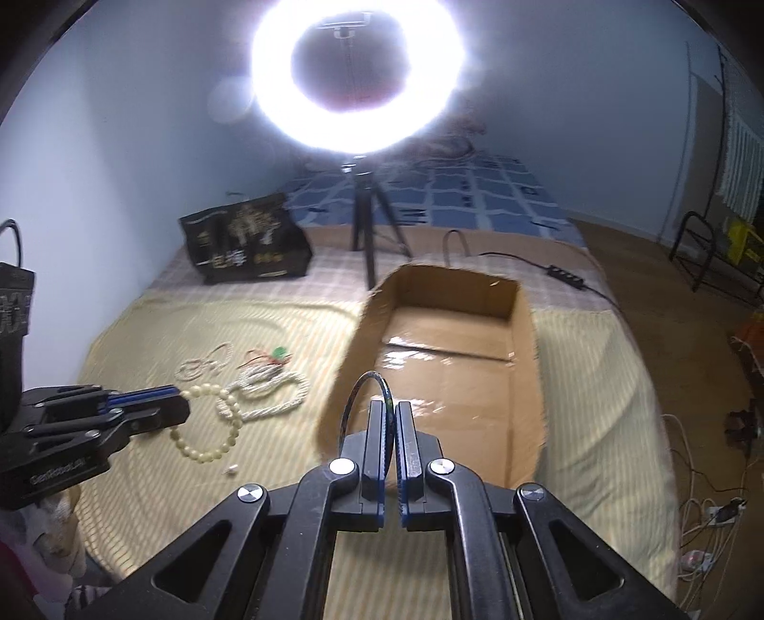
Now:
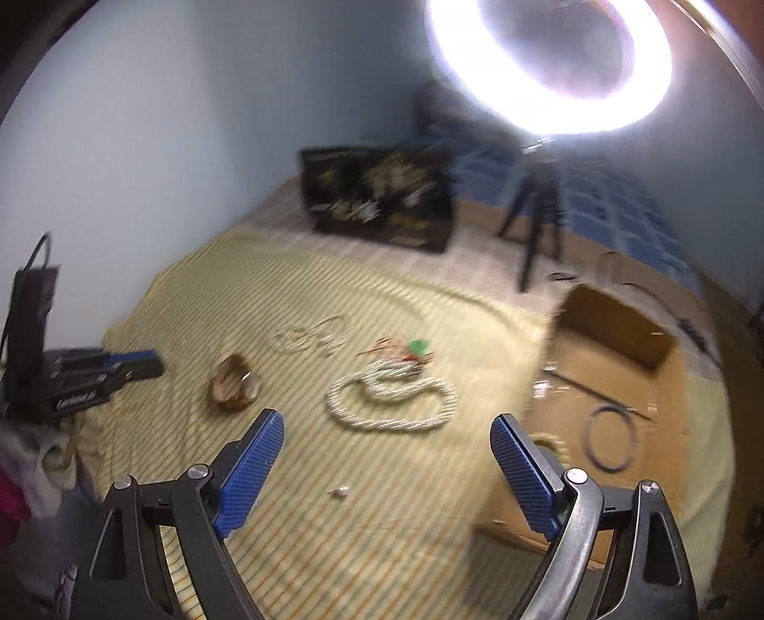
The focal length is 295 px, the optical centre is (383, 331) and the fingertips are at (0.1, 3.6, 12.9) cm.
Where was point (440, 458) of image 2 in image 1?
[301, 430]
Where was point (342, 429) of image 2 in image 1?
[228, 425]
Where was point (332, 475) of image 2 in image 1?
[226, 460]
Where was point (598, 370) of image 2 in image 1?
[445, 332]
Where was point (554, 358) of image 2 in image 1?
[392, 332]
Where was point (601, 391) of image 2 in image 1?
[449, 349]
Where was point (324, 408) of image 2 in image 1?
[215, 413]
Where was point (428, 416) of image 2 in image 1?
[287, 400]
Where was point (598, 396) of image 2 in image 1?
[445, 353]
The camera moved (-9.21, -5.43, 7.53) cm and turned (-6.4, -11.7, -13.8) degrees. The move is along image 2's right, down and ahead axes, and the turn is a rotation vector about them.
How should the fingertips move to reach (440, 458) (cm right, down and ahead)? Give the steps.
Match in image 1: (301, 430)
Lens distortion: too large to triangulate
Depth ≈ 23.1 cm
Right of the camera ≈ 4.9 cm
Down from the camera ≈ 10.8 cm
From the fingertips = (right, down, depth) - fingertips = (4.9, 10.8, 23.1) - (0.1, 3.6, 12.9) = (4.8, 7.2, 10.2) cm
If I closed now, would that point be between the fingertips? no
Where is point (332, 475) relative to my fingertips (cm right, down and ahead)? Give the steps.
Match in image 1: (226, 460)
Lens distortion: large, but it mostly cancels out here
Corrected for the turn = (226, 460) rotated by (6.4, 11.7, 13.8) degrees = (281, 384)
Disparity in y = 384 - 475 = -91 px
Pixels from centre = 384 - 331 = 53 px
Depth = (focal length · move down - pixels from centre · move ahead) / disparity = (295 · (-5.43) - 53 · 7.53) / (-91) = (-1601.85 - 399.09) / (-91) = -2000.94 / (-91) = 22.0 cm
Right of the camera ≈ -4.2 cm
Down from the camera ≈ 12.0 cm
From the fingertips = (right, down, depth) - fingertips = (-4.2, 12.0, 22.0) - (0.1, 3.6, 12.9) = (-4.3, 8.4, 9.1) cm
If I closed now, would that point be between the fingertips? no
